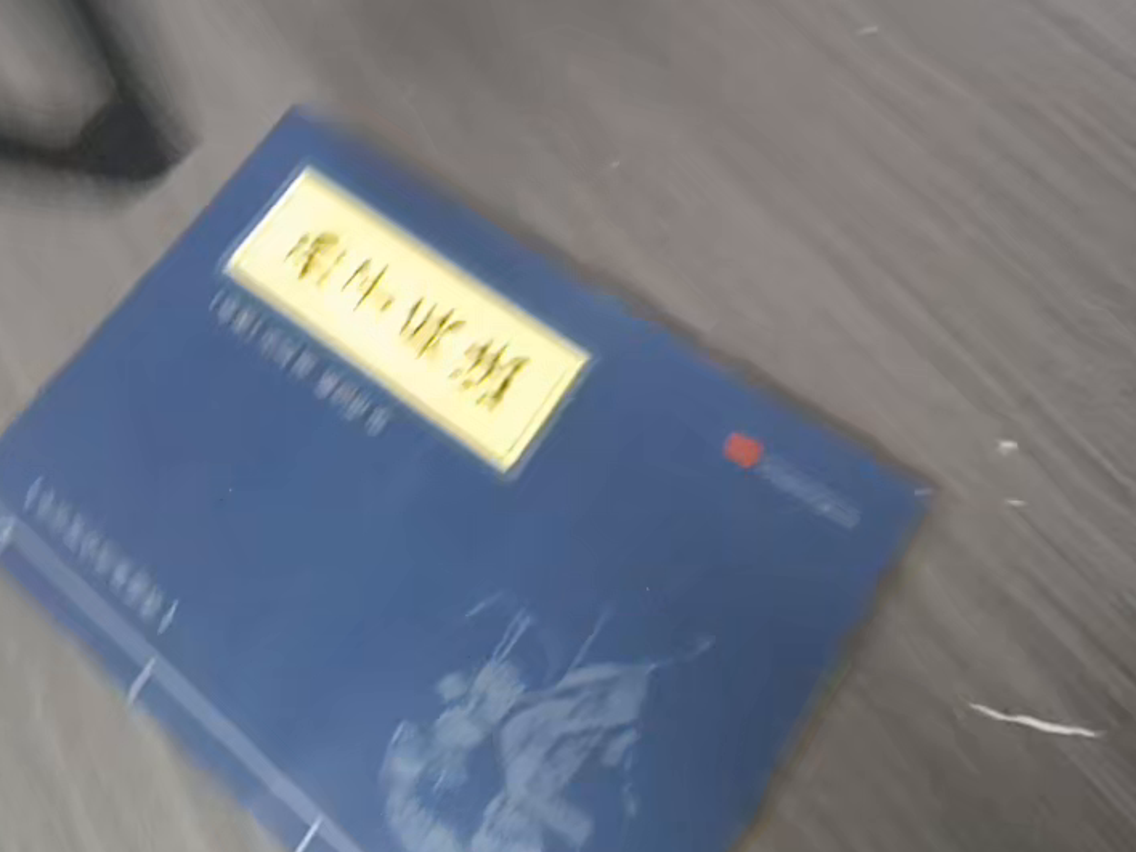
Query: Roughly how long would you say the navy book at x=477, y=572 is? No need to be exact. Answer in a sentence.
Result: The length of the navy book at x=477, y=572 is about 185mm.
